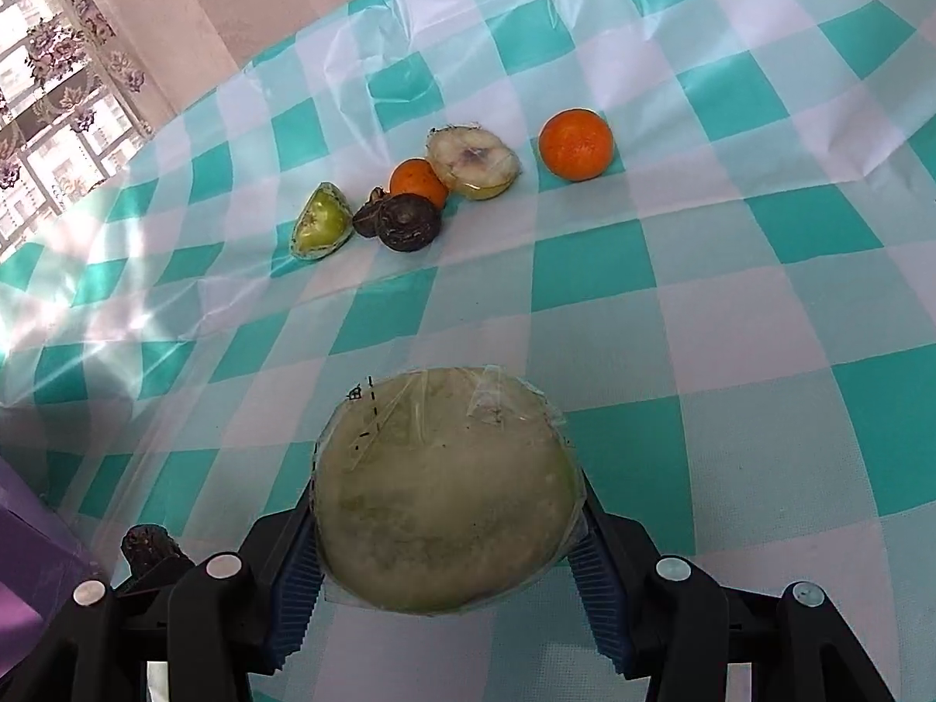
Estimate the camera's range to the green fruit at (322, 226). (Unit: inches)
12.7in
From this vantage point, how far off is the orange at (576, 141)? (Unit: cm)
24.5cm
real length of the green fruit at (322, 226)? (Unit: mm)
54mm
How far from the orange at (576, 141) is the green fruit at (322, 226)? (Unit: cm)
18.3cm
